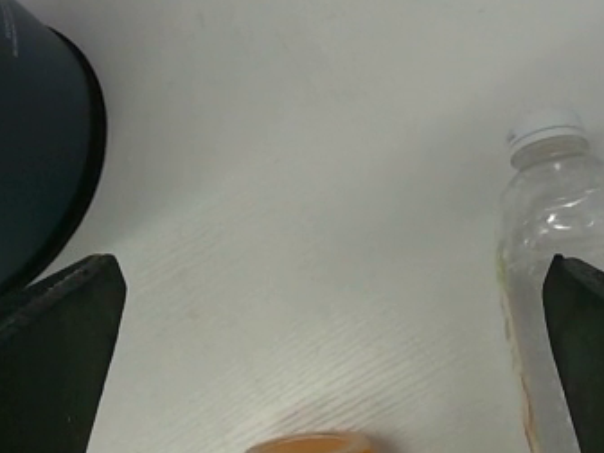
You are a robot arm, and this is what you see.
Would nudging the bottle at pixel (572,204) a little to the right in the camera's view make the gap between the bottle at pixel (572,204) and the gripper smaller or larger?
larger
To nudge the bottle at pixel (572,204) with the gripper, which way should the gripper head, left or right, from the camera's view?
right
